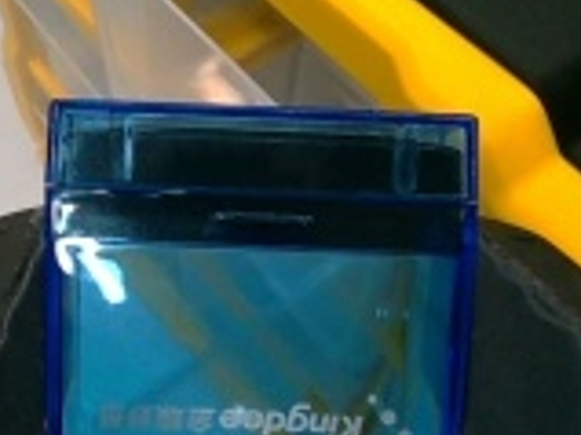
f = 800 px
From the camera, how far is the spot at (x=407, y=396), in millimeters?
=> The distance between the lens and the spot at (x=407, y=396) is 91 millimeters.
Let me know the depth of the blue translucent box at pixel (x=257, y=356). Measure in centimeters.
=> The camera sees the blue translucent box at pixel (x=257, y=356) at a depth of 8.9 centimeters.
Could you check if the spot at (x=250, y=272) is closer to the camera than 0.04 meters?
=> no
